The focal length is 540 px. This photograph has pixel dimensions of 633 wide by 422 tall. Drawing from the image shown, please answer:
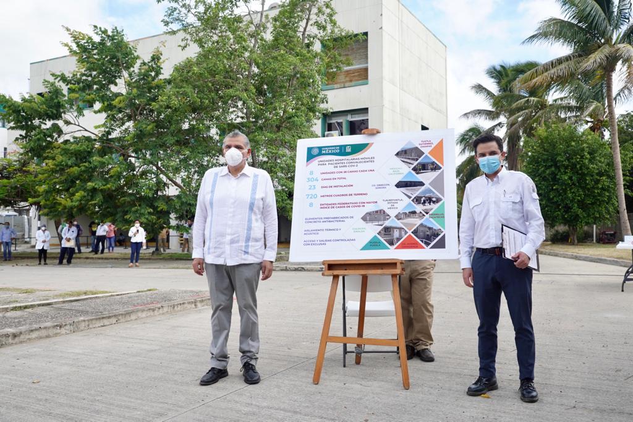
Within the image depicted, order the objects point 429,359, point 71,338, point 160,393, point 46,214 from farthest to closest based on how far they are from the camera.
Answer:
point 46,214, point 71,338, point 429,359, point 160,393

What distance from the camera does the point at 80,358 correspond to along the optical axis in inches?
218

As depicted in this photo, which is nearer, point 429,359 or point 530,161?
point 429,359

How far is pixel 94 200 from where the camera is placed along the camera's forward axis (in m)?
21.9

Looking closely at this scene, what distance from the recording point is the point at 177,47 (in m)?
35.2

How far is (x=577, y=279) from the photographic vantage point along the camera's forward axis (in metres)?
12.9

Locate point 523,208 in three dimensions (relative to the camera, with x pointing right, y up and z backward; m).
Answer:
(1.61, 0.02, -4.23)

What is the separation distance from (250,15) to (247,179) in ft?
61.7

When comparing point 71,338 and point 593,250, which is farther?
point 593,250

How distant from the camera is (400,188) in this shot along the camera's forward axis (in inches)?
188

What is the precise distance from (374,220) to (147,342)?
323 cm

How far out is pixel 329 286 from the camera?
475 inches

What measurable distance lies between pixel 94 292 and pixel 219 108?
1276 centimetres

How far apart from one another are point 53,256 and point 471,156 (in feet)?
105

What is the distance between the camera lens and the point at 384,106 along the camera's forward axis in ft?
93.8

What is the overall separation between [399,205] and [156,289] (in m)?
7.69

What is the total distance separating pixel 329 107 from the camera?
29172 mm

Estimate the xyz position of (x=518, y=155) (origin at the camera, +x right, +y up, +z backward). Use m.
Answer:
(13.14, 3.63, -35.22)

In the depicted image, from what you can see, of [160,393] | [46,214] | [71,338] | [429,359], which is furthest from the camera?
[46,214]

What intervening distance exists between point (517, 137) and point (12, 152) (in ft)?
106

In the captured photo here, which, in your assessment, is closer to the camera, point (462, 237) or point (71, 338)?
point (462, 237)

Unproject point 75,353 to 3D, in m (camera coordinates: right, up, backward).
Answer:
(-2.56, -1.52, -5.77)

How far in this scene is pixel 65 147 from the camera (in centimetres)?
2197
